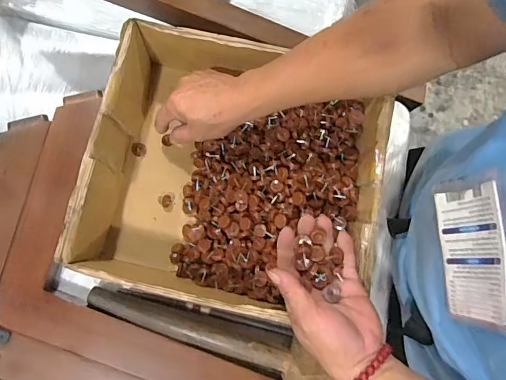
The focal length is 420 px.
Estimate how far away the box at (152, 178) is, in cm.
50.5
